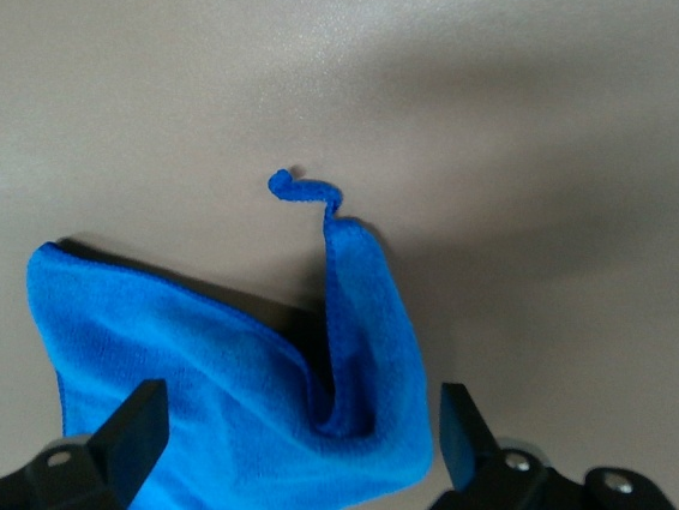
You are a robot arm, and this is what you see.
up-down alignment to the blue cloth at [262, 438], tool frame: 5 centimetres down
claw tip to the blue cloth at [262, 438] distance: 8 centimetres
